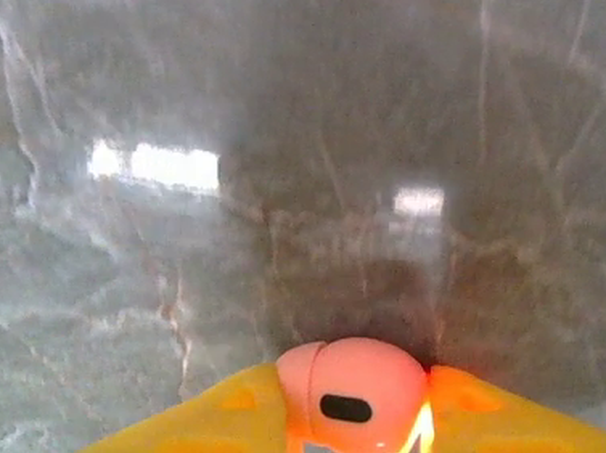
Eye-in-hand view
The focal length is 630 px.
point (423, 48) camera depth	62 millimetres
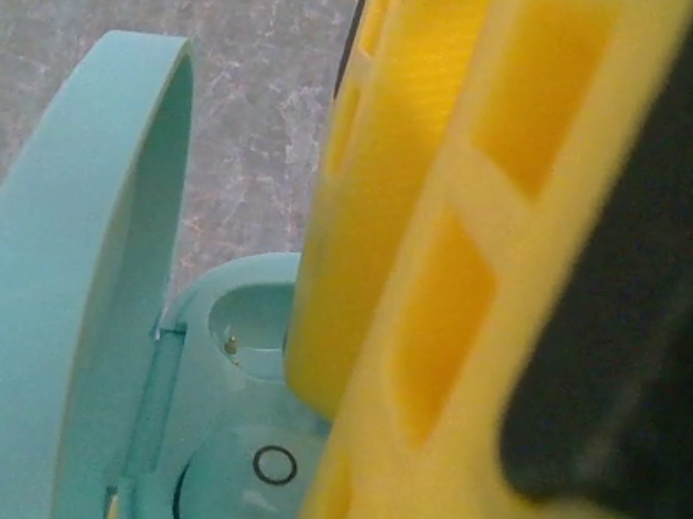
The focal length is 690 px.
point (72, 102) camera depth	59 millimetres
